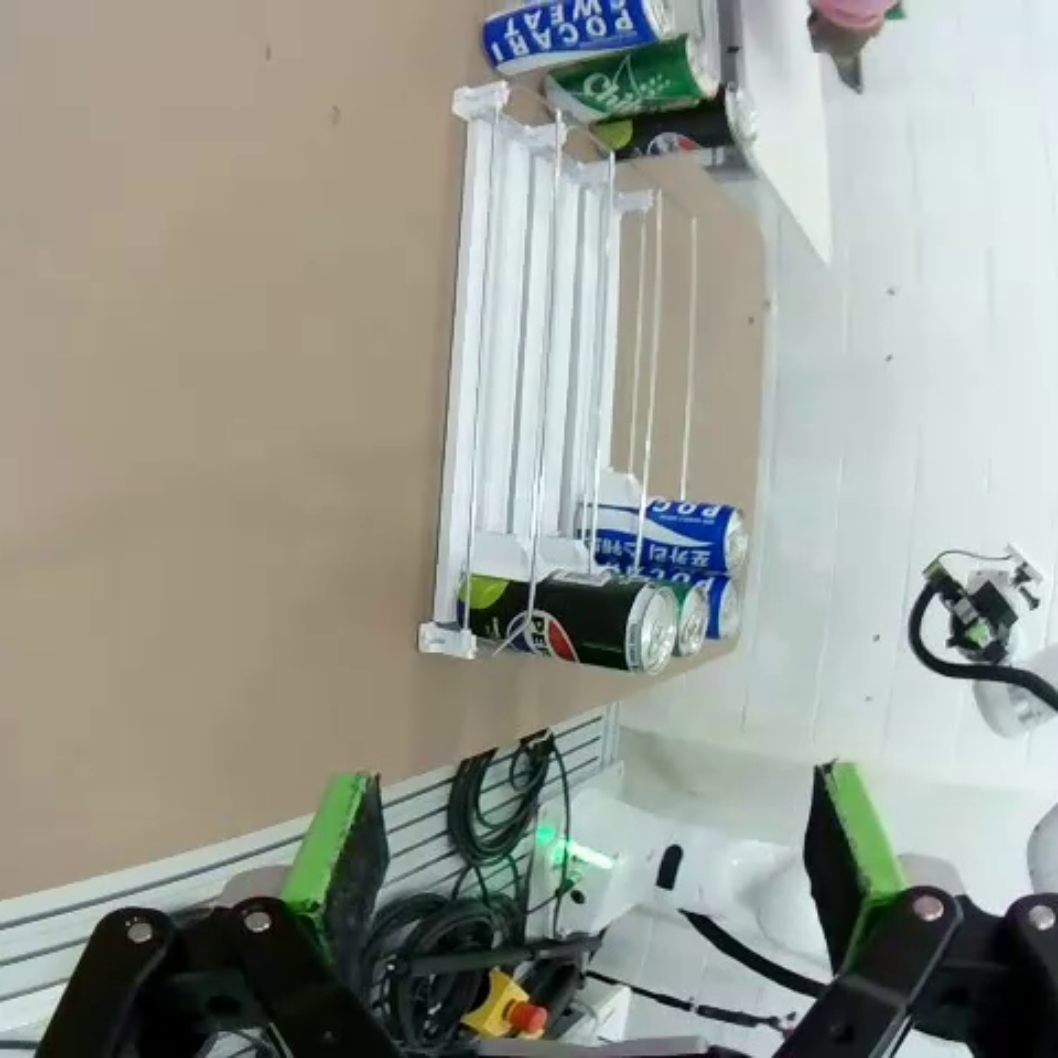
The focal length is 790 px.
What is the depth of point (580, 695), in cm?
71.6
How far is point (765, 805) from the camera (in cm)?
194.0
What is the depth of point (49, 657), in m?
0.313
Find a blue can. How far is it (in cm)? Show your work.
Pixel: (702, 538)
Endpoints: (597, 531), (746, 540)
Span in the image = √((746 − 597)² + (540 − 531)²) = 149 px
Actual span ≈ 12.0 cm
Depth = focal length × actual span ÷ span in the image = 790 × 12.0 ÷ 149 = 63.6 cm
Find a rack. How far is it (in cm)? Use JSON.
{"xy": [534, 364], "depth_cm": 58.0}
